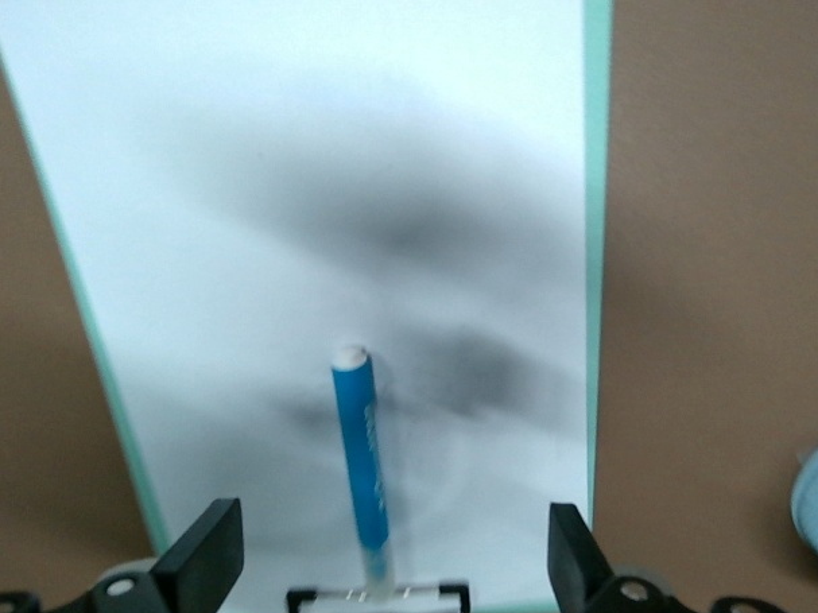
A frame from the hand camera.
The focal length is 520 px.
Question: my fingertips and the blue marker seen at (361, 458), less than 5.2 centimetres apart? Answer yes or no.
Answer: No.

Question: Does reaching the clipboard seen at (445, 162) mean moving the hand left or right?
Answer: Right.

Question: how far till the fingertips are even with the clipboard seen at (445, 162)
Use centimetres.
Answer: Approx. 5.1 centimetres.

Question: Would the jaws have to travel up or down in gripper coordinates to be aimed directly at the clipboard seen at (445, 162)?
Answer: Up.

